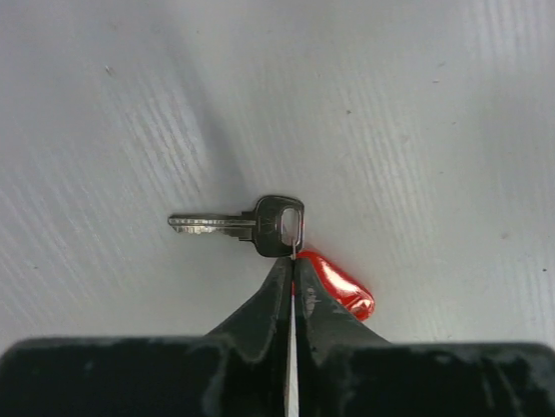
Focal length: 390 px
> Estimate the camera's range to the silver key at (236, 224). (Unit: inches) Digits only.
6.0
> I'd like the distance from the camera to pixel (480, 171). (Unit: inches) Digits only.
6.1
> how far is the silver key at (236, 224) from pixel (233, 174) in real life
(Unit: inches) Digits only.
0.8
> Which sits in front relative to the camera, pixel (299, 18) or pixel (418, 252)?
pixel (299, 18)
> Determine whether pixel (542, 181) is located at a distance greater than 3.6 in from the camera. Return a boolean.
true
